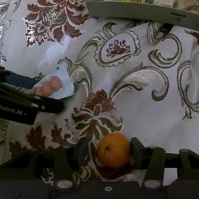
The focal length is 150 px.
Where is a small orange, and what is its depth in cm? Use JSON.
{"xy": [114, 150], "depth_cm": 12.8}
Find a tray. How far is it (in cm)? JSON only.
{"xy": [167, 17], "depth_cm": 19.7}
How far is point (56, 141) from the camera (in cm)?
17.7
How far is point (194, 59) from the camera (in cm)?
17.6
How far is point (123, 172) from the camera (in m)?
0.14
